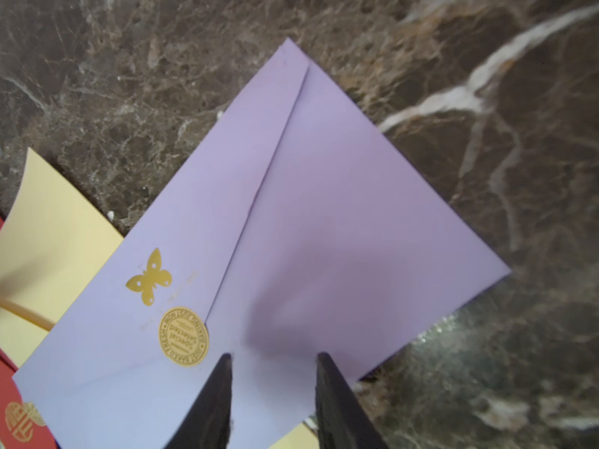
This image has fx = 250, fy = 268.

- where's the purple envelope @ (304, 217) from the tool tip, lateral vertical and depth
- Right 1.2 centimeters; up 4.6 centimeters; forward 2.8 centimeters
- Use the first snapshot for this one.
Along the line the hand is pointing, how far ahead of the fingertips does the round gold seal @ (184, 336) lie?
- 2.2 centimeters
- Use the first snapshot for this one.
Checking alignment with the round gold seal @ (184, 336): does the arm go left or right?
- Left
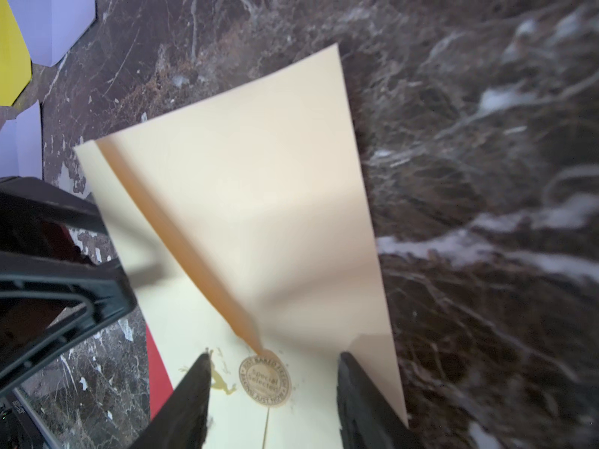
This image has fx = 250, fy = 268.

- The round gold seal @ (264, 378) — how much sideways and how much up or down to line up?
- Left 0.5 centimeters; down 1.9 centimeters
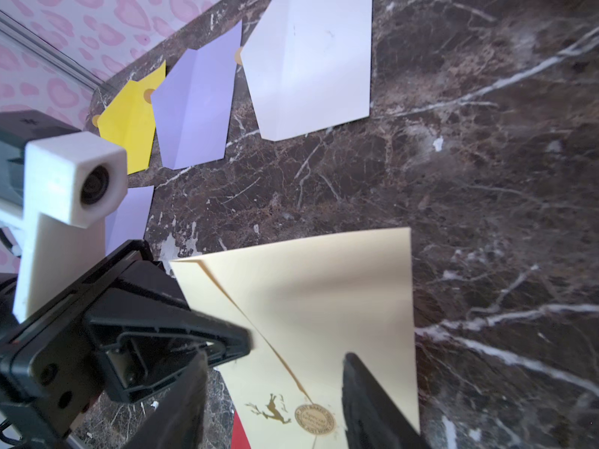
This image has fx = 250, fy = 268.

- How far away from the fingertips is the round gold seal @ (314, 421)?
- 7.9 centimeters
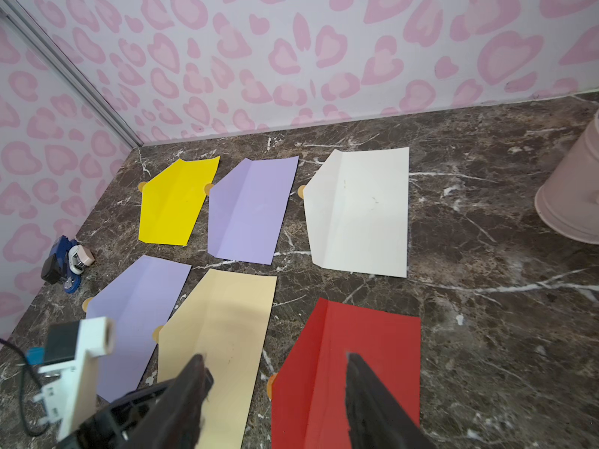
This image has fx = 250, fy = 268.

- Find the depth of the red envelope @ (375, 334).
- 31.0 centimeters
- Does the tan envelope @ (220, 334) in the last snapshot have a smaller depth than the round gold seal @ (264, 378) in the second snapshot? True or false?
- False
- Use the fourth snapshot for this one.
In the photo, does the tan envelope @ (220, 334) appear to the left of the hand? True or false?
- True
